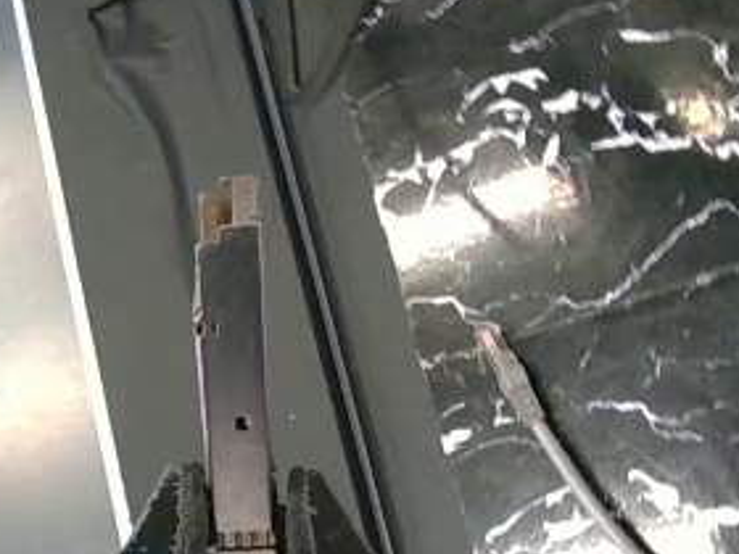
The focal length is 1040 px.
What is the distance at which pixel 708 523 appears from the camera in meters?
0.388

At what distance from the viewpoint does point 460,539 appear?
42.6 centimetres

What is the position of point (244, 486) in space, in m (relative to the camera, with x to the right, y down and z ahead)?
(-0.016, 0.027, 0.130)

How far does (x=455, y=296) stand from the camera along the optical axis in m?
0.442

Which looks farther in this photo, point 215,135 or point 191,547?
point 215,135

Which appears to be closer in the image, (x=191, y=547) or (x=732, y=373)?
(x=191, y=547)

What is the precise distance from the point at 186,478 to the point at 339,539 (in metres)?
0.033

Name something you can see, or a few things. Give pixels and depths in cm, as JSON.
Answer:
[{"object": "slim dark plug", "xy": [236, 346], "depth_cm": 12.2}]

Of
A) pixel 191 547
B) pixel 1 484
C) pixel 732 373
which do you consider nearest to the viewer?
pixel 191 547

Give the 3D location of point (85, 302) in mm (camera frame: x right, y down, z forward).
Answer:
(-145, 13, 517)

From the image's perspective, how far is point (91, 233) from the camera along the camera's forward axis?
522mm

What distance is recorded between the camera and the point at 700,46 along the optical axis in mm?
417

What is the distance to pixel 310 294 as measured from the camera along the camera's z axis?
0.470m

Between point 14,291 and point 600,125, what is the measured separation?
31.0 centimetres

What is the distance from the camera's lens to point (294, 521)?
0.398ft

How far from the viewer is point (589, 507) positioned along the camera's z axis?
40.2 cm

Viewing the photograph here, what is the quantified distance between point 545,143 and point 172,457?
8.68 inches

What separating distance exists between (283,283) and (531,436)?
5.20 inches
